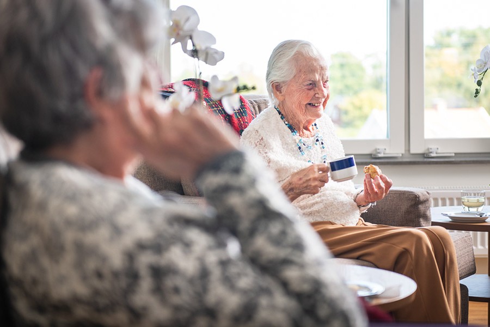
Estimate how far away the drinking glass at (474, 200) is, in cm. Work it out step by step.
Opposite edges: (461, 200), (485, 200)
Physical size ~ 10.8 cm
Apparent size = 485 - 461 = 24 px
Focal length ~ 590 px
Depth = focal length * physical size / apparent size = 590 * 10.8 / 24 = 265.5 cm
